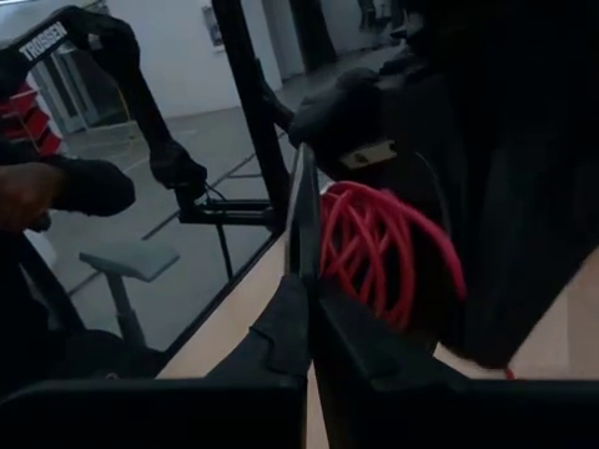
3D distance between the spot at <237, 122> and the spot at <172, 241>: 270.3 cm
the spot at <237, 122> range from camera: 500.7 cm
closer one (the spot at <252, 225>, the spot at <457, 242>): the spot at <457, 242>
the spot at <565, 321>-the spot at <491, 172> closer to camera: the spot at <491, 172>
